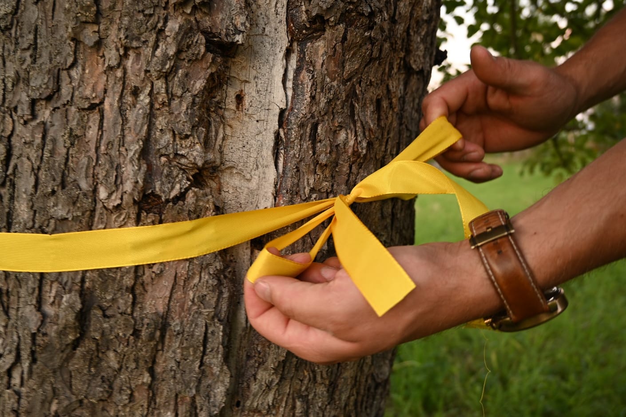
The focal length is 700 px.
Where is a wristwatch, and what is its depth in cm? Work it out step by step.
Pixel: (512, 276)
Edge pixels: (482, 215), (537, 325)
Size in pixels = √((537 - 482)² + (325 - 215)²) = 123 px
True size ≈ 7.2 cm
Depth = focal length · true size / size in pixels = 700 · 7.2 / 123 = 41.0 cm
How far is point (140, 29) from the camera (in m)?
0.432
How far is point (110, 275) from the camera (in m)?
0.456
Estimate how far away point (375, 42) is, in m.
0.484
